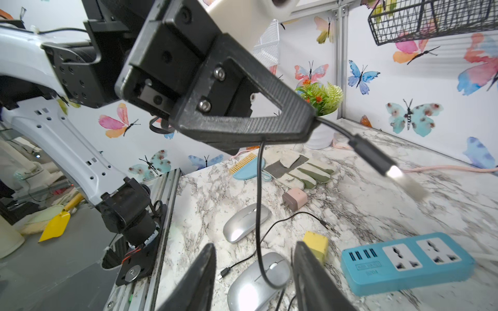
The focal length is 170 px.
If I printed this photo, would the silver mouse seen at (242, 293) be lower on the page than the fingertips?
Yep.
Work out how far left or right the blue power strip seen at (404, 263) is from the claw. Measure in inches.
Approximately 8.4 inches right.
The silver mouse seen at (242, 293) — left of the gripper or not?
yep
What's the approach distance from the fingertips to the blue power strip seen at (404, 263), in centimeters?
Approximately 9.3 centimeters.
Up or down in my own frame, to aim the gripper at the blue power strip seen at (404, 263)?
The gripper should go down.
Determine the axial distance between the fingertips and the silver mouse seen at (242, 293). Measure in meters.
Close to 0.089 meters.
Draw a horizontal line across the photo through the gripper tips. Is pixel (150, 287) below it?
Yep.
